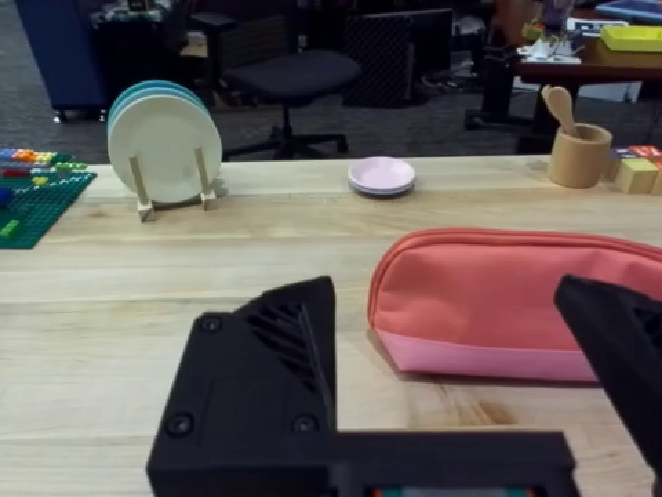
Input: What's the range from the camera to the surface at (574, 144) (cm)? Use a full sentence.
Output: The distance from the camera to the surface at (574, 144) is 56.5 centimetres.
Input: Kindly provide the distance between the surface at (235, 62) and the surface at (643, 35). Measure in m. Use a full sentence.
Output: Taking depth into account, the surface at (235, 62) and the surface at (643, 35) are 1.545 metres apart.
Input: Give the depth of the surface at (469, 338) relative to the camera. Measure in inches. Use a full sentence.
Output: The distance from the camera to the surface at (469, 338) is 13.5 inches.
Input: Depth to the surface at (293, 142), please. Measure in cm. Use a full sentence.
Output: The distance between the lens and the surface at (293, 142) is 243.2 centimetres.
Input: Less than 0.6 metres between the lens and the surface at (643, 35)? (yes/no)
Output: no
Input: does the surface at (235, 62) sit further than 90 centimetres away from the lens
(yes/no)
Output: yes
